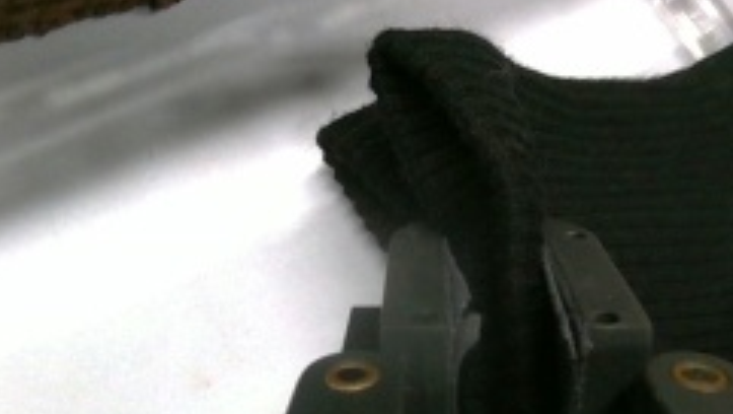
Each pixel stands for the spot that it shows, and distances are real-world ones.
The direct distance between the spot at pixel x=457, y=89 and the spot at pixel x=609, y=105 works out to 0.050 metres.
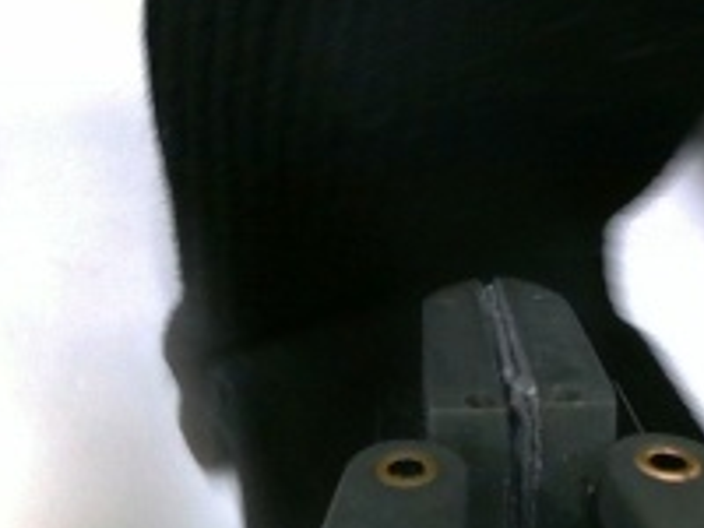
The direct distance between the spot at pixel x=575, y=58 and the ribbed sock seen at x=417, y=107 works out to 0.022 metres.
